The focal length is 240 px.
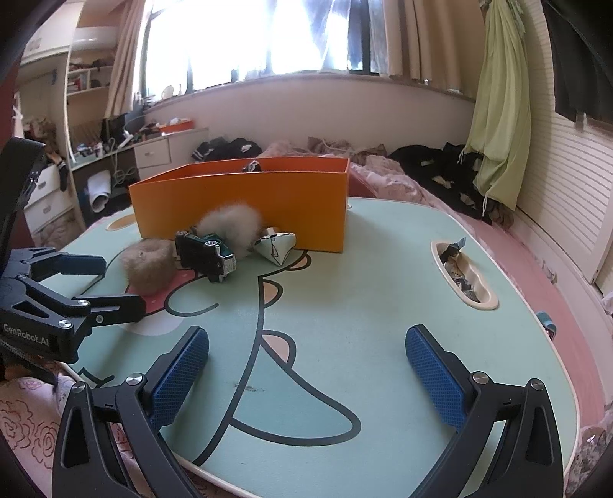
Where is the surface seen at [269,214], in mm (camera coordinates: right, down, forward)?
(-32, -41, 196)

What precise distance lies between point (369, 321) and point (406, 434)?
74 mm

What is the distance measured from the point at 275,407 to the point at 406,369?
6.8 cm

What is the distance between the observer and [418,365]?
9.7 centimetres

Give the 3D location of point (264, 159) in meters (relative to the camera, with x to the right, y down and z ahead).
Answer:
(-0.057, -0.139, 0.297)

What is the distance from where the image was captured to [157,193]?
0.20 metres

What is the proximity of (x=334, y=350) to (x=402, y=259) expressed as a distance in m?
0.12

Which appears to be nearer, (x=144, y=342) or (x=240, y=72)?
(x=144, y=342)

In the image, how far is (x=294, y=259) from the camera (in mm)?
203

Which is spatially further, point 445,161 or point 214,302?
point 445,161

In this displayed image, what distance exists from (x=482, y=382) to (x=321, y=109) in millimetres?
1428

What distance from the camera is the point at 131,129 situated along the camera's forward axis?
4.209ft

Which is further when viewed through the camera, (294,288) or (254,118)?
(254,118)

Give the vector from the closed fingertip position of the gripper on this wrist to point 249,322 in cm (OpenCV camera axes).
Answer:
(-3.6, 0.0, 1.0)

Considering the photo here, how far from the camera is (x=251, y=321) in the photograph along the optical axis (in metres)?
0.14

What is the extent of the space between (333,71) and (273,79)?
14.34 inches

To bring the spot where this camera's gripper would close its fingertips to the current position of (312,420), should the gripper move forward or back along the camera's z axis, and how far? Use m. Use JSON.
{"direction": "back", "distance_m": 0.042}

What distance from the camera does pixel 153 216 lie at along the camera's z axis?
22.2cm

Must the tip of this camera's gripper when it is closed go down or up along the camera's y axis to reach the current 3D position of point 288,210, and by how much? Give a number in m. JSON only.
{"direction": "up", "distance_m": 0.079}

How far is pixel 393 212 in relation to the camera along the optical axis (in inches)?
11.73

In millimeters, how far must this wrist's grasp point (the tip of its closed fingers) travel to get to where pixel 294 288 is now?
45

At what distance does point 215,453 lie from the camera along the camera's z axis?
7.0cm

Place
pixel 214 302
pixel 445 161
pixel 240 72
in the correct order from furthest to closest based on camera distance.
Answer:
pixel 240 72 > pixel 445 161 > pixel 214 302

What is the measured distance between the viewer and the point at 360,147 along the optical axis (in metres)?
1.20

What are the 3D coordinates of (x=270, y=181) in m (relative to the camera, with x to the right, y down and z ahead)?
(-0.029, -0.064, 0.180)

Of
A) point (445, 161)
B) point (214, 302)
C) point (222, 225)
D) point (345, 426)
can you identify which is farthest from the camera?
point (445, 161)

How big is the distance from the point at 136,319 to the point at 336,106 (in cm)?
138.4
